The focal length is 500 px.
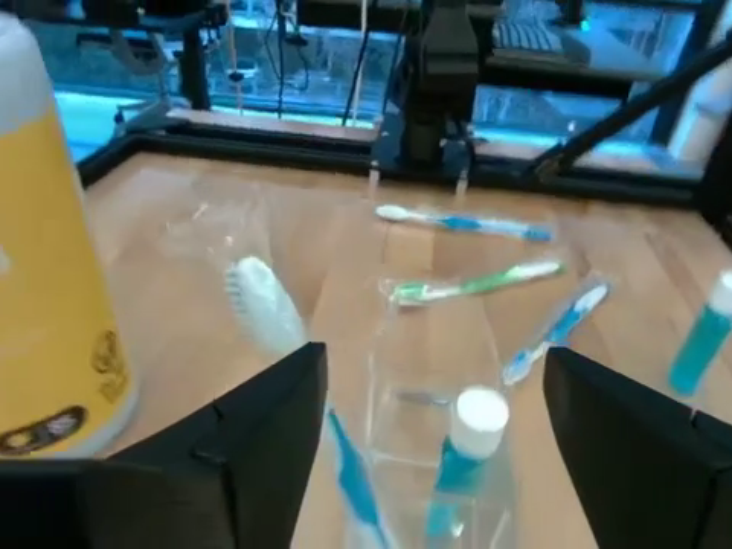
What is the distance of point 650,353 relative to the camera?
380mm

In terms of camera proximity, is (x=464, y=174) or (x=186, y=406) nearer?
(x=186, y=406)

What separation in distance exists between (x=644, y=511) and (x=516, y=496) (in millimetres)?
231

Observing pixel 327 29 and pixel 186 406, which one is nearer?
pixel 186 406

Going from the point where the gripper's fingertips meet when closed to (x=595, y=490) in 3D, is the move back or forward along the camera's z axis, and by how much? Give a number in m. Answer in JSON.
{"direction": "back", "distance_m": 0.026}

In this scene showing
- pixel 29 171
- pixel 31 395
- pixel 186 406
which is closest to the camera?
pixel 29 171

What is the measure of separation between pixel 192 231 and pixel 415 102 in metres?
0.281

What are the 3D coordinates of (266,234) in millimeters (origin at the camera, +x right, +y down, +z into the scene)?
(-100, -40, 501)

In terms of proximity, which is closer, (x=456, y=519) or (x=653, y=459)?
(x=653, y=459)

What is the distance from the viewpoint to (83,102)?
3.268 metres

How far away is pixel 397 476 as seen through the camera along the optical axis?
0.932ft

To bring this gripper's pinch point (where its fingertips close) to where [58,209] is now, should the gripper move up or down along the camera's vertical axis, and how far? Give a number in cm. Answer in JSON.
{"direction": "up", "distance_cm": 4.9}

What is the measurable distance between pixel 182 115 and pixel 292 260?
1.340 feet

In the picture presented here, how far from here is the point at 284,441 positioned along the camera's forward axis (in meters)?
0.078

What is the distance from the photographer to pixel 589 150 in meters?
0.572

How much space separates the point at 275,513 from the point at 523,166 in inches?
23.83

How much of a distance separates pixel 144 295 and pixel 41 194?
8.21 inches

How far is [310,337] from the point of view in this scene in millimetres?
380

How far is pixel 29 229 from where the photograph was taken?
213 mm

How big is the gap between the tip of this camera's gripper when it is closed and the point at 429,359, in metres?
0.262

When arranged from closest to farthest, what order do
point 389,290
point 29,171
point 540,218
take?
point 29,171, point 389,290, point 540,218

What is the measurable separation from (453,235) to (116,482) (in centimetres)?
49.2

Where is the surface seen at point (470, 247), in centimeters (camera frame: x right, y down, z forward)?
(10.6, -2.7, 49.6)

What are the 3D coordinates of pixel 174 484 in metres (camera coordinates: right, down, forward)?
(-0.018, 0.020, 0.047)

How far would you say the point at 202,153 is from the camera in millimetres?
642

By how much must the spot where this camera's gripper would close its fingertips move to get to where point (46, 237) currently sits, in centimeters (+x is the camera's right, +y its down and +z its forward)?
(-15.5, -3.6, 11.2)

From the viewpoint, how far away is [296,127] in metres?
0.721
